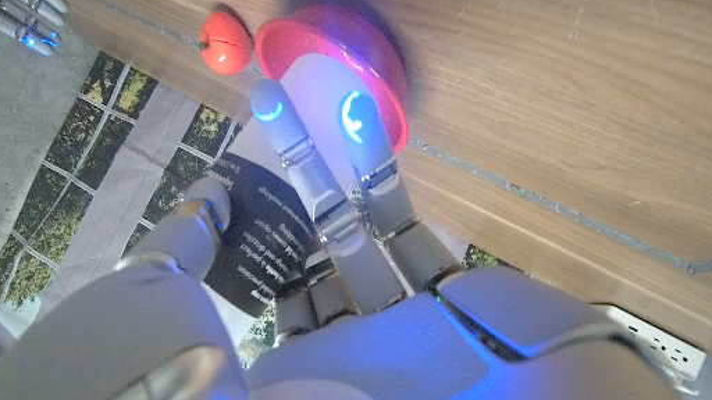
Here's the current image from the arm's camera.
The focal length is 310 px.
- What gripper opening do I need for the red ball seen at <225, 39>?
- Width-wise, the red ball seen at <225, 39> comes in at 5.7 centimeters.
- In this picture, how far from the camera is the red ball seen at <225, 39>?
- From where the picture was taken, the red ball seen at <225, 39> is about 34.1 centimeters away.
